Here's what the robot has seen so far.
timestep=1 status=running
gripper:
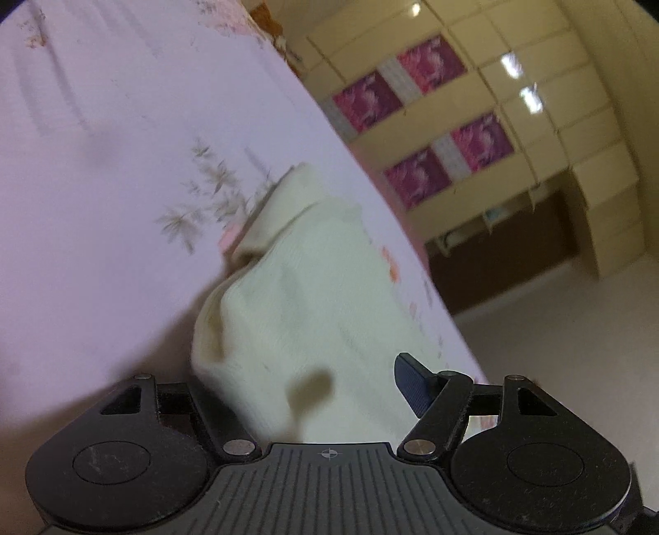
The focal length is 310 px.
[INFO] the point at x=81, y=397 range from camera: 0.2 feet
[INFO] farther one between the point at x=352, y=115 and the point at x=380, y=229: The point at x=352, y=115
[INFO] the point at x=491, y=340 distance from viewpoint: 9.9 feet
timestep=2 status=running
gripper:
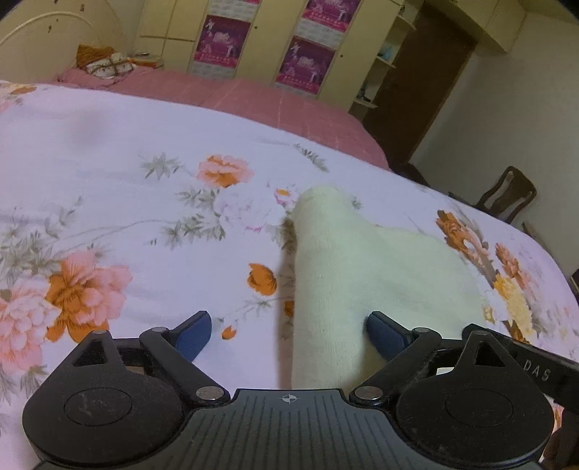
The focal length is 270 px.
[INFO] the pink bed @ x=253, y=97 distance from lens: 4.3 feet
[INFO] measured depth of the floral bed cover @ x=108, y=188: 0.6 feet
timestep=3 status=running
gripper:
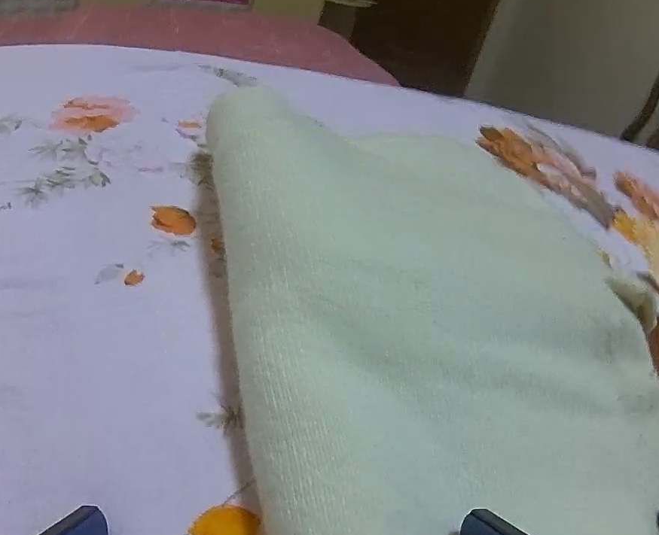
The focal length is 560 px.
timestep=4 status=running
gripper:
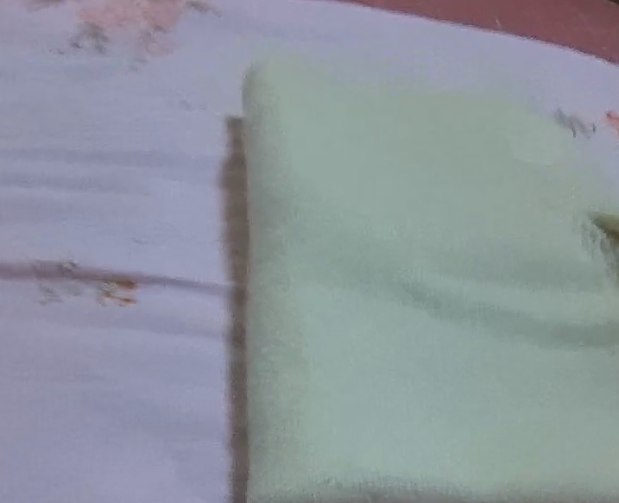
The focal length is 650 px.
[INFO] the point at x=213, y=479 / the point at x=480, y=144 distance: 0.7 feet
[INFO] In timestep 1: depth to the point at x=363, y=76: 6.7 feet
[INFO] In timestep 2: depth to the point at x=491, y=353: 0.2 feet
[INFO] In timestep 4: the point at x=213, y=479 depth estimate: 0.7 feet
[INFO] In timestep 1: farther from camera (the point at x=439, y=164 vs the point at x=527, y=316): The point at x=527, y=316
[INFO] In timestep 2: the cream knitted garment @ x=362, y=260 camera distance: 0.5 feet
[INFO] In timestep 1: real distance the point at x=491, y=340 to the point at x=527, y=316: 1.6 feet
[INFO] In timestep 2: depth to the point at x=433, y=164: 9.5 feet
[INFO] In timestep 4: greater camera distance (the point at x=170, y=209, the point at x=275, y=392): The point at x=170, y=209
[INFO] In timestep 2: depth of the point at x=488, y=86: 6.5 feet
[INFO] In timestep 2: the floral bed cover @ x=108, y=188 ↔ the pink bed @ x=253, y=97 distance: 4.5 feet
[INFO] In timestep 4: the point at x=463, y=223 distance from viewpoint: 0.9 feet
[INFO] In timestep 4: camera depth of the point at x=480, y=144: 1.1 feet
